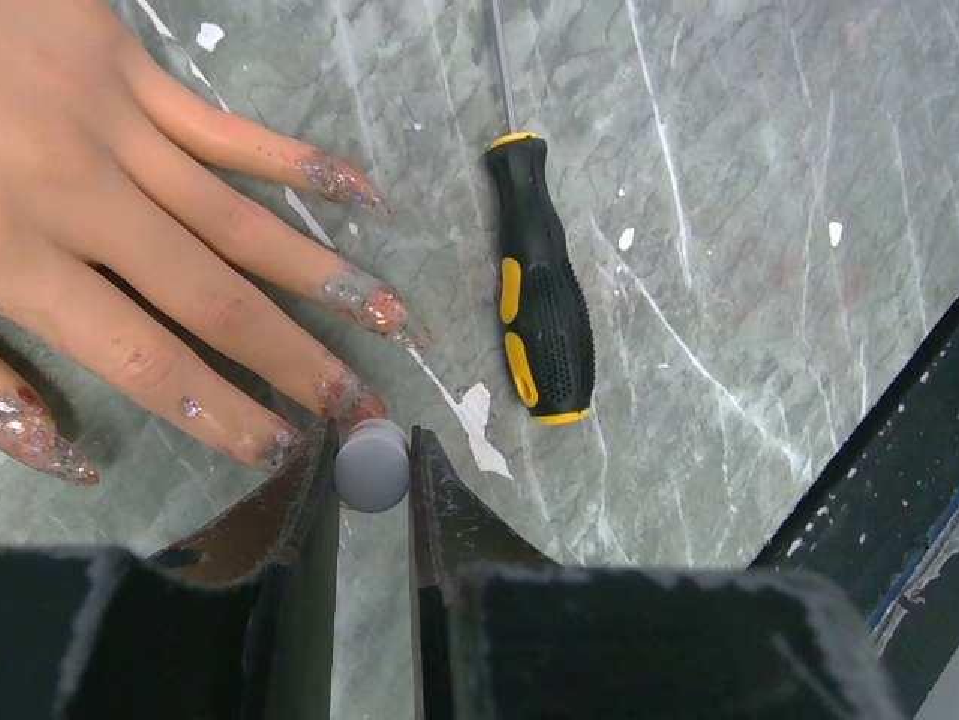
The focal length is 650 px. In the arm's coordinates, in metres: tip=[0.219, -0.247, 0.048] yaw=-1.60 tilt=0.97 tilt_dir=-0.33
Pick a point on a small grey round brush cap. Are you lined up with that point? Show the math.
Small grey round brush cap: at (372, 467)
Spot straight below the gripper: (335, 427)
Gap right in the image ≈ -0.010 m (as if seen from straight overhead; perspective puts the point's pixel right of the landing spot)
Gap up in the image ≈ -0.003 m
Image right, in the arm's axes = (cos(yaw), sin(yaw)) = (cos(-1.60), sin(-1.60)) = (-0.029, -1.000)
Image up, in the arm's axes = (-sin(yaw), cos(yaw)) = (1.000, -0.029)
Move = gap right × image right + gap up × image up = -0.010 × (-0.029, -1.000) + (-0.003) × (1.000, -0.029) = (-0.003, 0.010) m
New position = tip + move = (0.219, -0.247) + (-0.003, 0.010) = (0.216, -0.237) m
Length of the move = √((-0.003)² + 0.010²) = 0.010 m
Lined up (within 0.02 m)? 0.010 < 0.02, so yes
